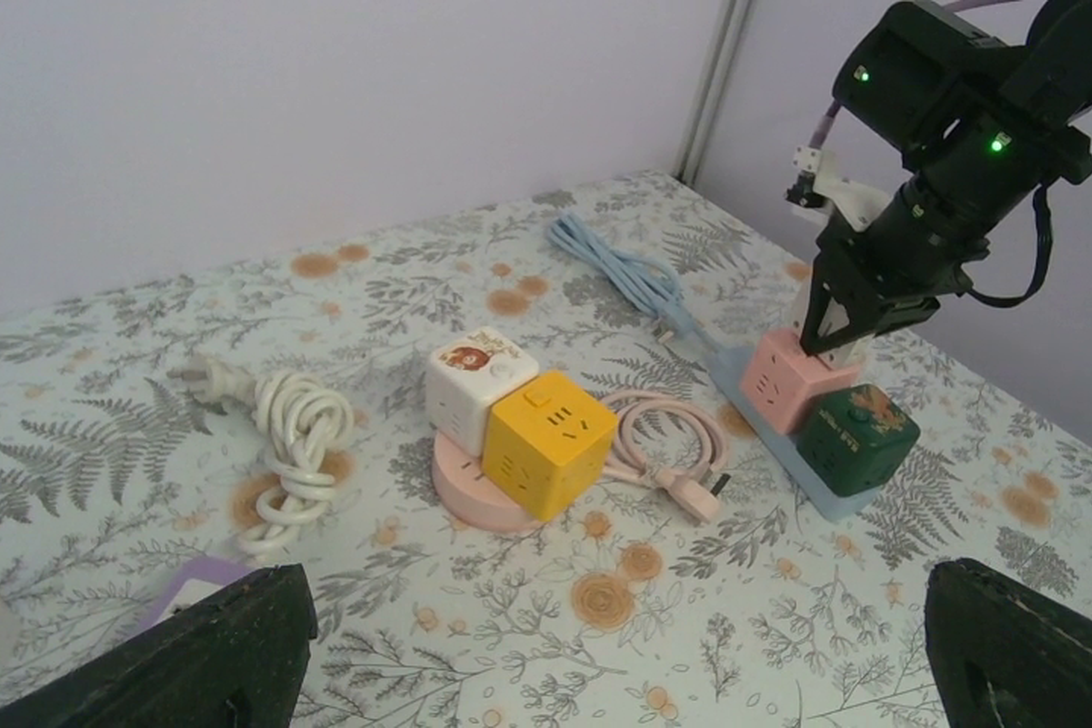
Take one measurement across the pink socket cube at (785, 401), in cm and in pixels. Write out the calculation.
Real size ≈ 6.3 cm
Edges: (772, 426), (810, 357)
Size in the image = √((810 − 772)² + (426 − 357)²) = 79 px
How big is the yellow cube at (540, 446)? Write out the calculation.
Real size ≈ 8.0 cm
Edges: (502, 489), (587, 395)
Size in the image = √((587 − 502)² + (489 − 395)²) = 127 px
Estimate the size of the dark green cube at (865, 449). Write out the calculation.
Real size ≈ 7.5 cm
Edges: (818, 402), (891, 475)
Size in the image = √((891 − 818)² + (475 − 402)²) = 103 px
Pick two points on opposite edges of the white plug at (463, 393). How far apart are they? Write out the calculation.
Real size ≈ 7.5 cm
Edges: (438, 429), (503, 337)
Size in the image = √((503 − 438)² + (429 − 337)²) = 113 px
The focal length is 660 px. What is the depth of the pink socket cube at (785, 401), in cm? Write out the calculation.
Depth = focal length × real size / size in the image = 660 × 6.3 / 79 = 52.6 cm
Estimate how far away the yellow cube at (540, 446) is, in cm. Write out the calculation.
Depth = focal length × real size / size in the image = 660 × 8.0 / 127 = 41.6 cm
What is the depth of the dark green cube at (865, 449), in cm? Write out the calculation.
Depth = focal length × real size / size in the image = 660 × 7.5 / 103 = 48.1 cm
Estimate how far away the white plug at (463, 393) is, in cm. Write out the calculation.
Depth = focal length × real size / size in the image = 660 × 7.5 / 113 = 43.8 cm
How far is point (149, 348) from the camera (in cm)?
49.2
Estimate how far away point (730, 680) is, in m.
0.389
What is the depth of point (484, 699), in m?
0.353
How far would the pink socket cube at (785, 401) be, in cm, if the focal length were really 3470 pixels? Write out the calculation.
Depth = focal length × real size / size in the image = 3470 × 6.3 / 79 = 276.7 cm
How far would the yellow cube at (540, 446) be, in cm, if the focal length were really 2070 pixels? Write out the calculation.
Depth = focal length × real size / size in the image = 2070 × 8.0 / 127 = 130.4 cm
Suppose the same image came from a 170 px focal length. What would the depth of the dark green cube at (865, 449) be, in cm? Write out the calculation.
Depth = focal length × real size / size in the image = 170 × 7.5 / 103 = 12.4 cm
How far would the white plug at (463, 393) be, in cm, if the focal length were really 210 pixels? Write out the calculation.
Depth = focal length × real size / size in the image = 210 × 7.5 / 113 = 13.9 cm
